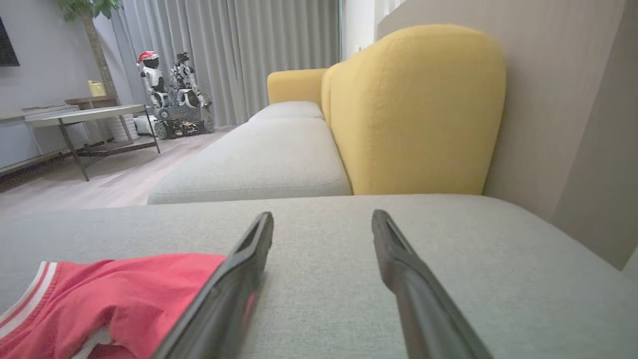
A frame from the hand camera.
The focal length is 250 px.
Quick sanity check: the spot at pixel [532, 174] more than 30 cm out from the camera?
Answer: Yes.
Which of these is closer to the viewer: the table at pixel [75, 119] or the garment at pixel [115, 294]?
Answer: The garment is nearer the lens.
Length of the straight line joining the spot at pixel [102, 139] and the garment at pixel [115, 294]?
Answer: I get 365.1 cm.
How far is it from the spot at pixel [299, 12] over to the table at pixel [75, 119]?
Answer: ~281.7 cm
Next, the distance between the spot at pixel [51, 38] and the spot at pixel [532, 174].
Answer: Looks like 392.3 cm.
